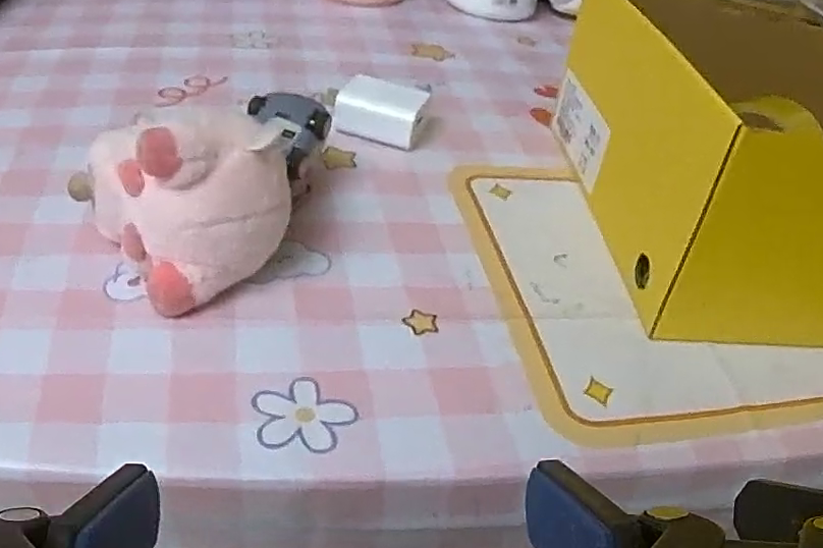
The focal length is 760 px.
Q1. In the OpenGL convention, where the camera looks down the negative z axis, which object has a z value nearer to zero, the pink plush toy or the white charger?
A1. The pink plush toy.

Q2. Suppose someone at the camera is told the pink plush toy is leftward of the white charger. Were they told the truth?
A2. Yes.

Q3. Would a person facing the camera see the pink plush toy to the left of the white charger?
A3. No.

